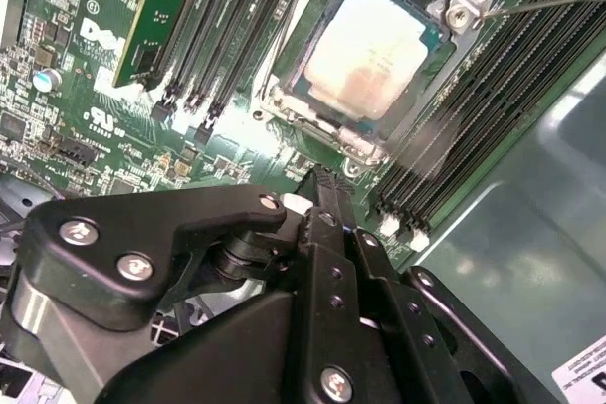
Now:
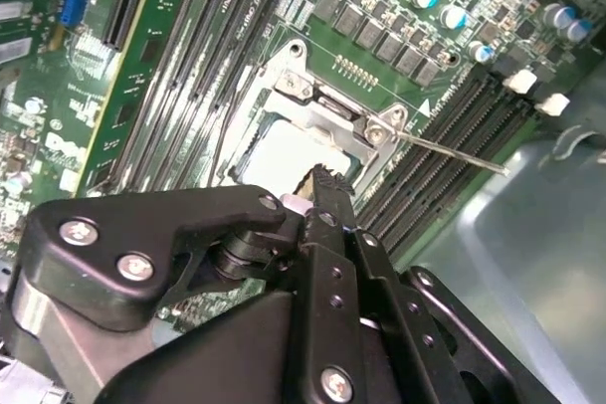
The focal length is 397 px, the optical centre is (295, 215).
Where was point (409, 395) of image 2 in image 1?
on the gripper
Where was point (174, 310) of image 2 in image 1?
hidden
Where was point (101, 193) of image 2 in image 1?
[143, 87]
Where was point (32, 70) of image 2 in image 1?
out of view
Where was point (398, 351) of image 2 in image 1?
on the gripper
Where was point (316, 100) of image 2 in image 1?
out of view
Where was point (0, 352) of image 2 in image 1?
hidden
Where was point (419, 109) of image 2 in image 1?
out of view
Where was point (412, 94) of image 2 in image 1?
out of view
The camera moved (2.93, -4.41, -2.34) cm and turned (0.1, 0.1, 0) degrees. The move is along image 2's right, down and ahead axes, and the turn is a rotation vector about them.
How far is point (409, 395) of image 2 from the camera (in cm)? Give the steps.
Match in image 1: it moves with the camera, so can't triangulate
Estimated depth ≈ 7.4 cm
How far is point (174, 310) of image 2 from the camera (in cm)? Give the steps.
Match in image 1: hidden, so can't triangulate
Estimated depth ≈ 25.1 cm
